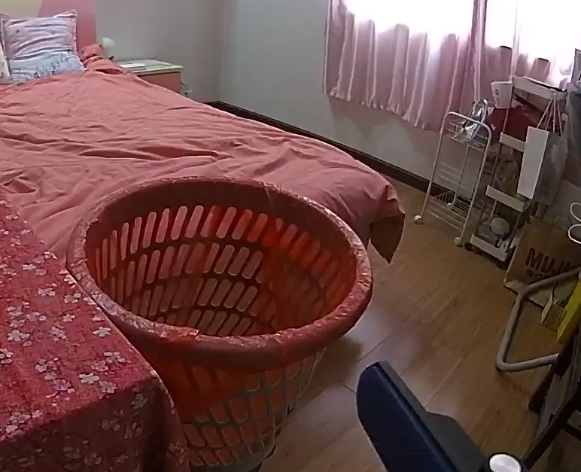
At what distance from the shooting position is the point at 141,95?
5.961 ft

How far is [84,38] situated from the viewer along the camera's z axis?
2.268m

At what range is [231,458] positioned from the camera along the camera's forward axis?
1.371ft

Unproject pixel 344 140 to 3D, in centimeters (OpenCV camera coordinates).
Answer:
(35.1, -58.9, 286.6)

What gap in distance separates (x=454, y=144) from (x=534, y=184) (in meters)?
0.751

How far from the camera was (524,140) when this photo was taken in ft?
5.785

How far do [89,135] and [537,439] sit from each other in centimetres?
154.2

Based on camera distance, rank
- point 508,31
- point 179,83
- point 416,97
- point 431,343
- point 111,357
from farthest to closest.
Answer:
point 179,83 → point 416,97 → point 508,31 → point 431,343 → point 111,357

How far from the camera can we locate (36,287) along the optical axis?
0.296 metres

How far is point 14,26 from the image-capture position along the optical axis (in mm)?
1901

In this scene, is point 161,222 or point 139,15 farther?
point 139,15

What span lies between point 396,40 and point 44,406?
2550mm

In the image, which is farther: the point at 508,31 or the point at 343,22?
the point at 343,22

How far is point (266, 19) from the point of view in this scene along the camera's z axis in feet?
9.580

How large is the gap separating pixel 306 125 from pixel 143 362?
2.861 meters

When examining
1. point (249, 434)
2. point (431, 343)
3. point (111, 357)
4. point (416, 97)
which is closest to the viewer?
point (111, 357)

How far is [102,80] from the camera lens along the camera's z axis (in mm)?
1980

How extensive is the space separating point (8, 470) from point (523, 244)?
1.929 m

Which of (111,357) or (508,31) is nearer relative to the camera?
(111,357)

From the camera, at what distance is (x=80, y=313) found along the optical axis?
0.284m

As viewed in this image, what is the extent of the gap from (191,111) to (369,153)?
1386 mm

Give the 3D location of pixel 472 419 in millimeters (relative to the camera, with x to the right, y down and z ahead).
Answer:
(540, 498, 1173)

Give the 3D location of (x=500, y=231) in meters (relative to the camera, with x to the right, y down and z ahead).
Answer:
(0.992, -0.022, 2.009)
